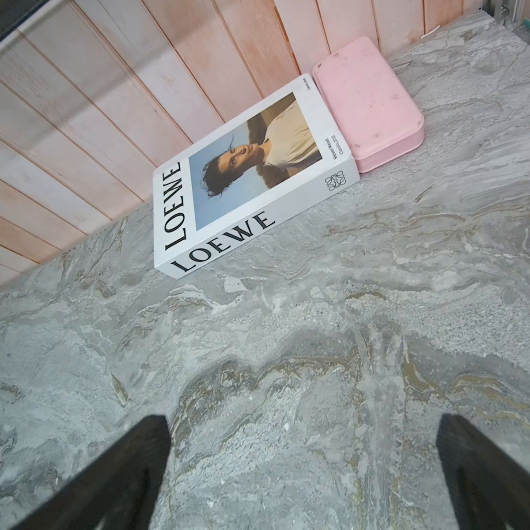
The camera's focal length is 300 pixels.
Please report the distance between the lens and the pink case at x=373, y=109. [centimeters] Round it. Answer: 35
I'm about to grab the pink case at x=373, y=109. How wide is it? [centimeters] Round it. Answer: 9
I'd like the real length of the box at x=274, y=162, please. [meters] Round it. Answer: 0.27
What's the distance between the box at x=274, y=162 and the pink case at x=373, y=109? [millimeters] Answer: 132
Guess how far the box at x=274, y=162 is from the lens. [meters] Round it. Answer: 0.37
